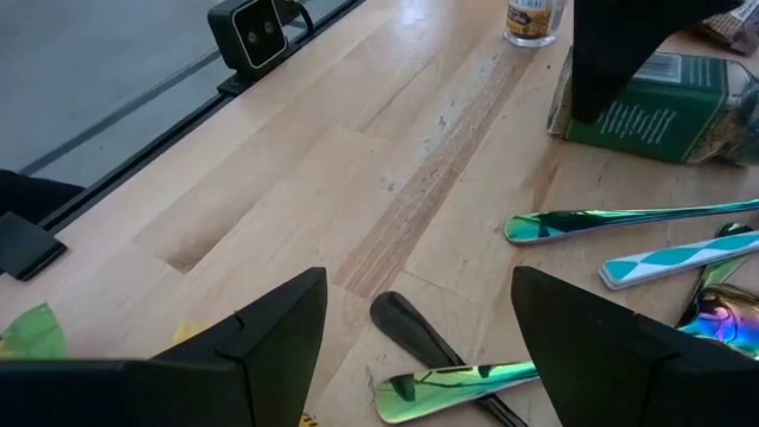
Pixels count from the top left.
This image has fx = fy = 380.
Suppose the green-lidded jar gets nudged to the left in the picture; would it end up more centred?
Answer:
Yes
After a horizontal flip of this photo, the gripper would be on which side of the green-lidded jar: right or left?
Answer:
Right
